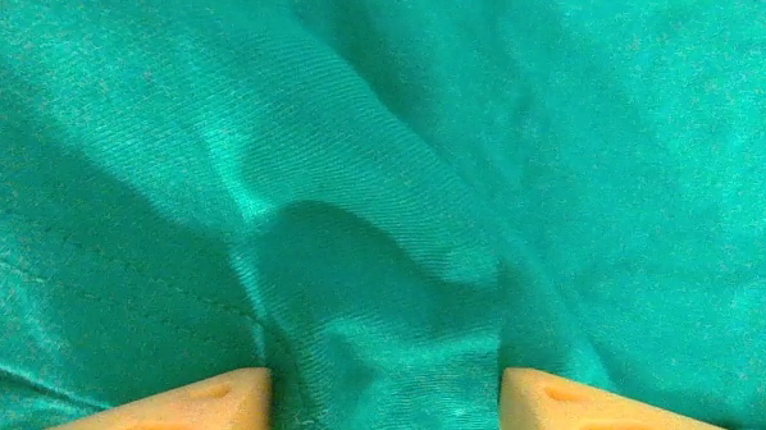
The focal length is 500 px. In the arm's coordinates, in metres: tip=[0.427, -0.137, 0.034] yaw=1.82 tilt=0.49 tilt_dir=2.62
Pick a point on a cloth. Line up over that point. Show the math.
Cloth: at (387, 152)
Spot straight below the gripper: (387, 397)
Offset right in the image ≈ 0.000 m
Offset up in the image ≈ 0.044 m
Image right, in the arm's axes = (cos(yaw), sin(yaw)) = (cos(1.82), sin(1.82)) = (-0.247, 0.969)
Image up, in the arm's axes = (-sin(yaw), cos(yaw)) = (-0.969, -0.247)
Move = offset right · image right + offset up · image up = 0.000 · (-0.247, 0.969) + 0.044 · (-0.969, -0.247) = (-0.043, -0.011) m
Goal = tip + move = (0.427, -0.137) + (-0.043, -0.011) = (0.384, -0.148) m
Distance to move = √((-0.043)² + (-0.011)²) = 0.044 m
Lined up already (within 0.02 m)? 0.044 ≥ 0.02, so no
